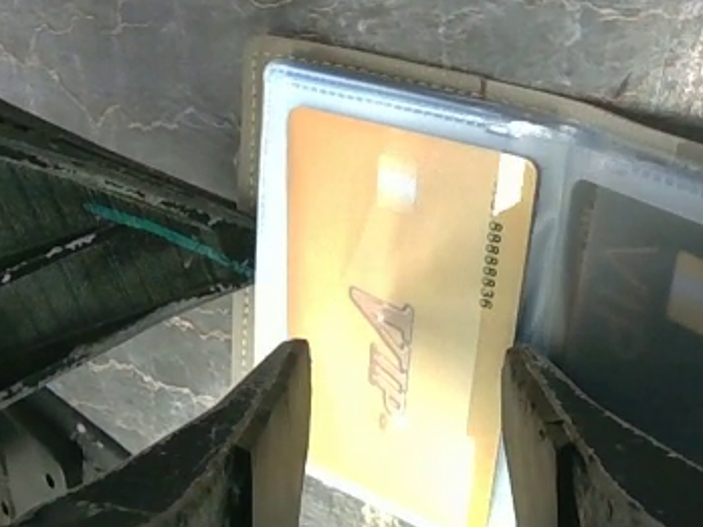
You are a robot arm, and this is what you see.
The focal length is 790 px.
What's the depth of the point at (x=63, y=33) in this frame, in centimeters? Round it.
23 centimeters.
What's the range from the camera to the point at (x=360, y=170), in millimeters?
It's about 155 millimeters away.
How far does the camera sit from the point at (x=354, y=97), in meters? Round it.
Its depth is about 0.15 meters.
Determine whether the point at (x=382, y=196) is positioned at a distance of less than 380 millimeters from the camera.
yes
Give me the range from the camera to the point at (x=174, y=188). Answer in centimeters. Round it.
Estimated at 17 centimeters.
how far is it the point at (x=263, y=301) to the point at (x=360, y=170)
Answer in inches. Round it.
About 2 inches.
